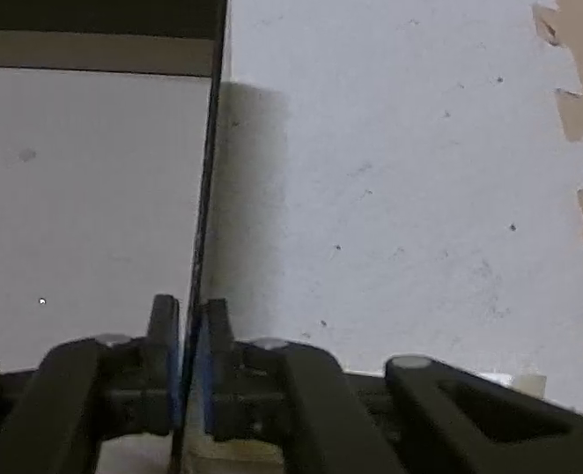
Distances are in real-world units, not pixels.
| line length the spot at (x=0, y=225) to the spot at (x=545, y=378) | 8.0 inches. |
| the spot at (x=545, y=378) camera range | 8.7 inches. |
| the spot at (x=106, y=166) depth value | 9.1 inches. |
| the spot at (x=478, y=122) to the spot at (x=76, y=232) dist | 6.3 inches. |
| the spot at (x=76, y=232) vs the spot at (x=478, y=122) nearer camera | The spot at (x=76, y=232). |
